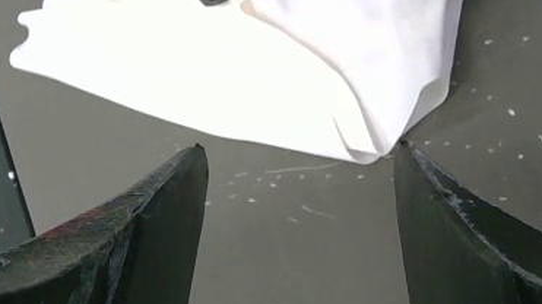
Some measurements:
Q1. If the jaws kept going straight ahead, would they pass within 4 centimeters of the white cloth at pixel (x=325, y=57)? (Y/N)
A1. N

